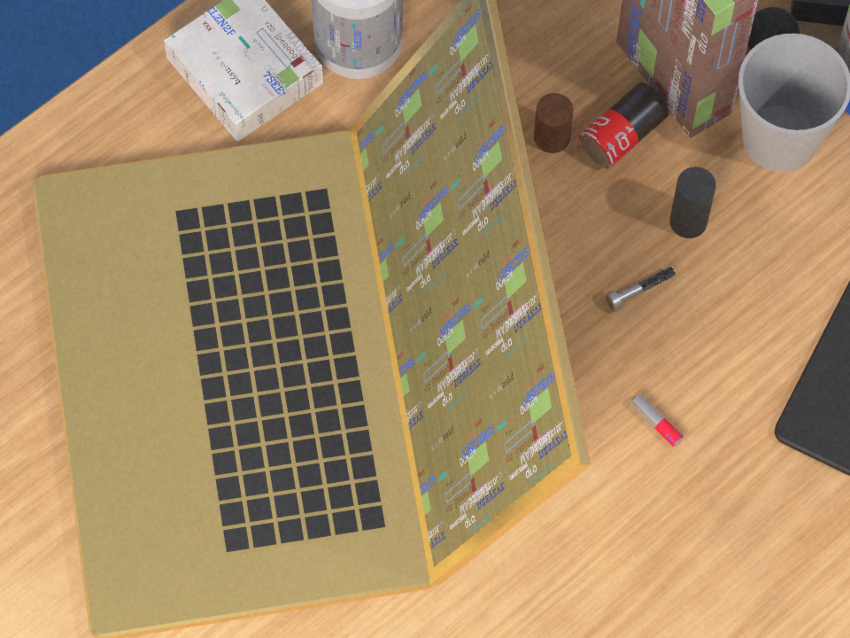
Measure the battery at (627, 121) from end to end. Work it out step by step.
Actual size: about 6.8 cm
Edges: (589, 156), (659, 94)
Apparent size = sqrt((659 - 589)^2 + (156 - 94)^2) = 94 px
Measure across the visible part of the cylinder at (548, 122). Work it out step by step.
Actual size: about 2.6 cm
Edges: (534, 121), (571, 124)
Apparent size = sqrt((571 - 534)^2 + (124 - 121)^2) = 37 px
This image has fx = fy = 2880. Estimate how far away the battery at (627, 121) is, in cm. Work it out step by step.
Depth = focal length * actual size / apparent size = 2880 * 6.8 / 94 = 208.3 cm
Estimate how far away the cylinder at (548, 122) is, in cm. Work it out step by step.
Depth = focal length * actual size / apparent size = 2880 * 2.6 / 37 = 202.4 cm
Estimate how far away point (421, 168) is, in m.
2.010
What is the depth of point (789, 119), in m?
2.129
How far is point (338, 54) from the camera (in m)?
2.116
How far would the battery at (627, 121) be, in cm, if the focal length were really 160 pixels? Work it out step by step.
Depth = focal length * actual size / apparent size = 160 * 6.8 / 94 = 11.6 cm
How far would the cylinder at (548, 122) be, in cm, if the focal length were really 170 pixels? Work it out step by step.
Depth = focal length * actual size / apparent size = 170 * 2.6 / 37 = 11.9 cm
